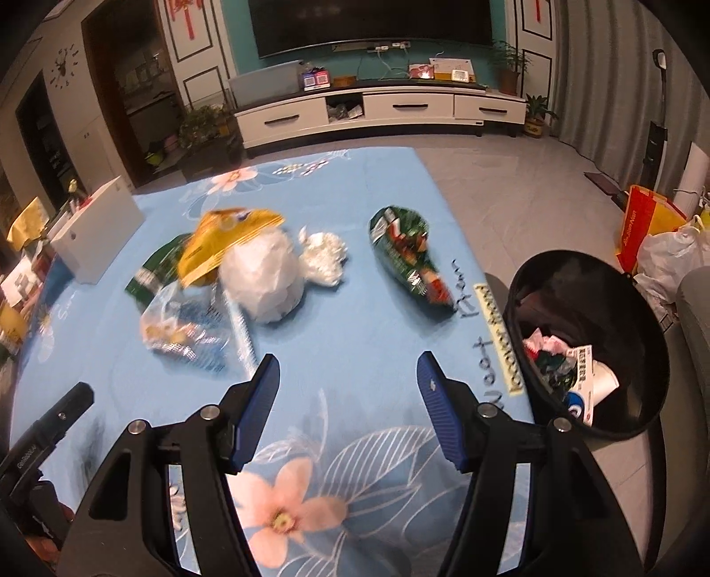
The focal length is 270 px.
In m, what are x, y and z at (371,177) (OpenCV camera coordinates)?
(0.030, -0.166, 0.386)

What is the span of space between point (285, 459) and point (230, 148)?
1.80 metres

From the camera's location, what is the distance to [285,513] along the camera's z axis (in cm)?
13.2

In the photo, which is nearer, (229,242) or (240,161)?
(229,242)

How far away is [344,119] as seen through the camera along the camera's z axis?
1535mm

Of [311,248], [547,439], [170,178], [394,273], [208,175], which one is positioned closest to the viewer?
[547,439]

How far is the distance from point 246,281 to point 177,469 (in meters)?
0.17

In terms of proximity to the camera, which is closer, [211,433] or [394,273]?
[211,433]

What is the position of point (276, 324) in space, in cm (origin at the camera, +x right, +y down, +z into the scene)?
(-6.6, 3.1, 23.4)

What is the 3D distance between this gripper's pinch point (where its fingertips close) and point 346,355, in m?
0.08

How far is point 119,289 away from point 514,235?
114.0 centimetres

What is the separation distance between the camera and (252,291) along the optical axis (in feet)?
0.64

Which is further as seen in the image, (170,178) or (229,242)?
(170,178)

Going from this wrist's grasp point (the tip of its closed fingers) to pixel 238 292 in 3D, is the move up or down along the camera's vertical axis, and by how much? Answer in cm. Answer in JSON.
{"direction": "up", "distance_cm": 3.4}

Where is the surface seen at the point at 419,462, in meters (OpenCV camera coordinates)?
(0.044, 0.113, 0.149)

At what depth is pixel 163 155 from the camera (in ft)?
7.87

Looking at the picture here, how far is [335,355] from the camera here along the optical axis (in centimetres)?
20.9

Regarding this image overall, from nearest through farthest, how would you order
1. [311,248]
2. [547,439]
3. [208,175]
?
[547,439] → [311,248] → [208,175]

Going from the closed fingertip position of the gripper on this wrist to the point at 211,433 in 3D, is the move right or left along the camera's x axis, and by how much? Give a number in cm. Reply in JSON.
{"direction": "left", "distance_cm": 4.2}

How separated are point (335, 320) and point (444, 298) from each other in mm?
92

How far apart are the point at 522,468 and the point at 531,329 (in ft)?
0.78

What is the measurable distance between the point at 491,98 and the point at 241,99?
1.70 m

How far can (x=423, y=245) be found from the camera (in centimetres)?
22.5

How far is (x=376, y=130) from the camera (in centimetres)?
160.5

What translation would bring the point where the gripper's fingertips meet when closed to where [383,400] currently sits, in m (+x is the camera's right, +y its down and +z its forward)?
(0.022, 0.042, 0.052)

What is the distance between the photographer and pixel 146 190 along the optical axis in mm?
1880

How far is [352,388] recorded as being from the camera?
19.0 centimetres
